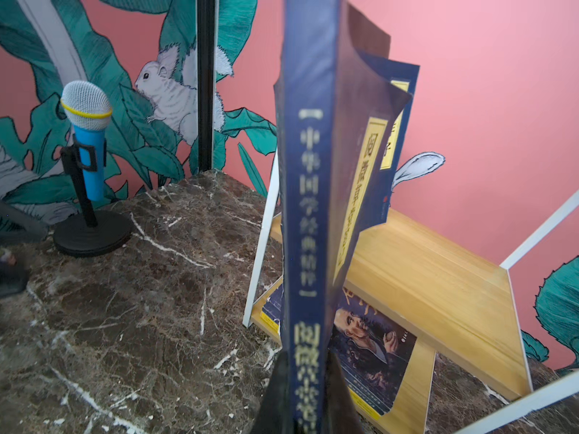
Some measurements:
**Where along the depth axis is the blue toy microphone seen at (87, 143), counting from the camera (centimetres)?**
Depth: 37.5 cm.

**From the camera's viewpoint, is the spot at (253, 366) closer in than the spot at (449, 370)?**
Yes.

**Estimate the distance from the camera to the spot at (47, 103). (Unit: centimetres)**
Somewhere near 46.4 cm.

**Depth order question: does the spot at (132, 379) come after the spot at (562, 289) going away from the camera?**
No.

